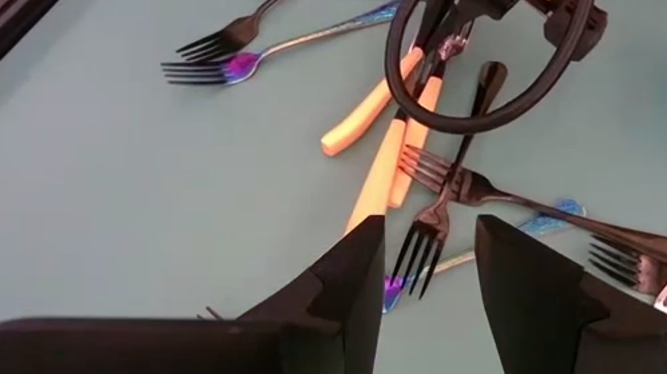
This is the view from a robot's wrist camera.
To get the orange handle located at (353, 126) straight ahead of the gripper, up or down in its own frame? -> Down.
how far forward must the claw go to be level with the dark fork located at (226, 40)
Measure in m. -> Roughly 0.251 m.
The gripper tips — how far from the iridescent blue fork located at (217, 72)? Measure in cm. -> Roughly 27.2 cm.
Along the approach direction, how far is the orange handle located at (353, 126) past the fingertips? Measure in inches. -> Roughly 7.8 in.
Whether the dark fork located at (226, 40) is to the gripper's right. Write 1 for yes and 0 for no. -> 0
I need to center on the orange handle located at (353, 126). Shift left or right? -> Left.
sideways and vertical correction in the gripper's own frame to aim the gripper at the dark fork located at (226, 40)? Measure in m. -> 0.138 m to the left, 0.026 m up.
